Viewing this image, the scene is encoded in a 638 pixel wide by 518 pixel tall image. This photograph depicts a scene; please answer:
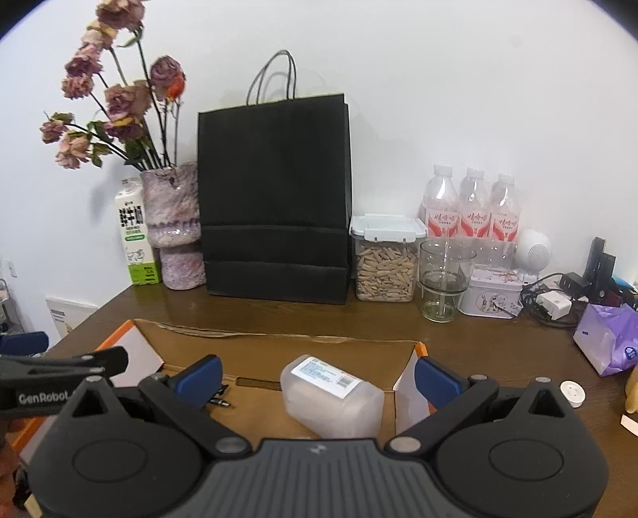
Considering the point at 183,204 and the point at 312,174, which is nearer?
the point at 312,174

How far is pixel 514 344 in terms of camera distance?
0.363 m

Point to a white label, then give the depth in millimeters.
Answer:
(325, 376), 240 millimeters

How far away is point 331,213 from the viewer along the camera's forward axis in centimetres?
43.0

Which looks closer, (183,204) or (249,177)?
(249,177)

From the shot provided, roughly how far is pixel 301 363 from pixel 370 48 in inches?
20.62

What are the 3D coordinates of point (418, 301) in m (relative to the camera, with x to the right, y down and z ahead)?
(0.168, 0.024, 0.488)

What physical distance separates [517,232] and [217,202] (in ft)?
1.848

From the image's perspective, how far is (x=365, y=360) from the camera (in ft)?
0.940

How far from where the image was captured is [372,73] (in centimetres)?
41.7

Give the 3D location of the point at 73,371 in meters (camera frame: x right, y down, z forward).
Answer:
(-0.133, 0.045, 0.113)

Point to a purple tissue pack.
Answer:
[606,339]

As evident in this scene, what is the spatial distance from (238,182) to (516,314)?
0.506 m

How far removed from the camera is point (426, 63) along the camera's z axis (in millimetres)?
389

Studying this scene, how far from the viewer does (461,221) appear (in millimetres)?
464

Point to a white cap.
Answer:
(572,393)

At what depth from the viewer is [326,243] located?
1.484ft

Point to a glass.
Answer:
(445, 279)

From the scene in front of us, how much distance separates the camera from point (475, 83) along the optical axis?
0.385 meters

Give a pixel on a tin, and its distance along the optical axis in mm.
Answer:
(493, 293), 417 mm

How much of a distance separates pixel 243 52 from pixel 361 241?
0.439m
